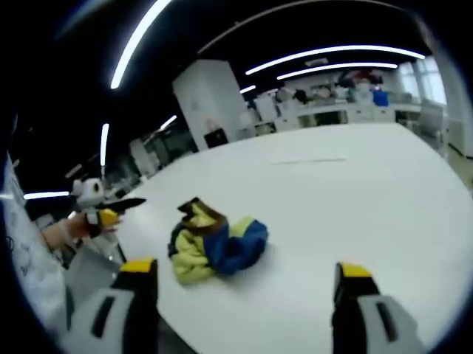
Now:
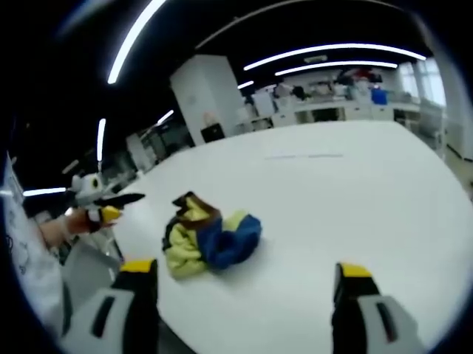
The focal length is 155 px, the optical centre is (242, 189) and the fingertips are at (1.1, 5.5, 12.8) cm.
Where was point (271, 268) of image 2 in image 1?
[277, 274]
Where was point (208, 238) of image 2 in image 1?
[215, 244]
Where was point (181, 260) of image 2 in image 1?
[188, 266]
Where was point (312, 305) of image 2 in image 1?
[313, 309]
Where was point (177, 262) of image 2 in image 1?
[183, 268]
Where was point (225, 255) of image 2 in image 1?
[232, 261]
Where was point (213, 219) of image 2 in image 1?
[220, 225]
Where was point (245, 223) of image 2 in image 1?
[252, 228]
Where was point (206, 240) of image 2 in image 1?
[213, 246]
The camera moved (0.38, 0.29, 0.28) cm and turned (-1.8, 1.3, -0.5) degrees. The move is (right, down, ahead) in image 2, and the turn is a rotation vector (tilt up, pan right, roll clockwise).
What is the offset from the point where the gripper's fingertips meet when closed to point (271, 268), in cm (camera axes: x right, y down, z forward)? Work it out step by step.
In image 1: (277, 274)
Lens distortion: too large to triangulate
Depth by eye ≈ 20.3 cm
Right of the camera ≈ 4.2 cm
Down from the camera ≈ 11.5 cm
Offset = (right, down, depth) - fingertips = (4.2, 11.5, 20.3) - (1.1, 5.5, 12.8) = (3.1, 6.0, 7.5) cm
Would the fingertips close on that exact spot? no
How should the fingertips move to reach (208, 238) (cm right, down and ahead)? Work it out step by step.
In image 1: (215, 244)
Lens distortion: small
Corrected for the turn = (215, 244) rotated by (1.8, -1.3, 0.5) degrees = (211, 239)
Shift in x = 211 - 208 = 3 px, too small to triangulate
Depth by eye ≈ 22.0 cm
Right of the camera ≈ -5.1 cm
Down from the camera ≈ 7.3 cm
Offset = (right, down, depth) - fingertips = (-5.1, 7.3, 22.0) - (1.1, 5.5, 12.8) = (-6.2, 1.8, 9.2) cm
Would the fingertips close on that exact spot? no
